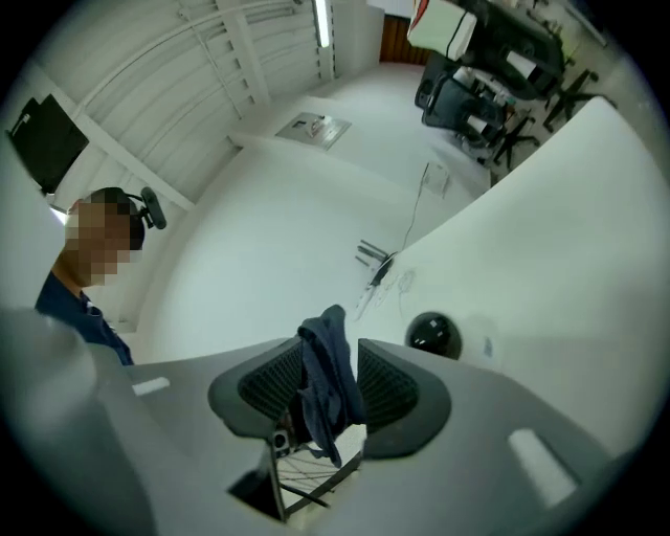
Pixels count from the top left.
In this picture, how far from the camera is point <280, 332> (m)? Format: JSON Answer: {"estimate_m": 1.062}
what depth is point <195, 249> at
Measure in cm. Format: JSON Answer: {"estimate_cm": 121.7}
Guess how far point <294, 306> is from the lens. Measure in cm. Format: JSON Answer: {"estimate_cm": 109.8}
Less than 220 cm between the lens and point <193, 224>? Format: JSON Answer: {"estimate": true}
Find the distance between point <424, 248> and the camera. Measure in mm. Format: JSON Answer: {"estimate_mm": 518}
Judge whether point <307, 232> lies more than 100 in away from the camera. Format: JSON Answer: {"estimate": false}
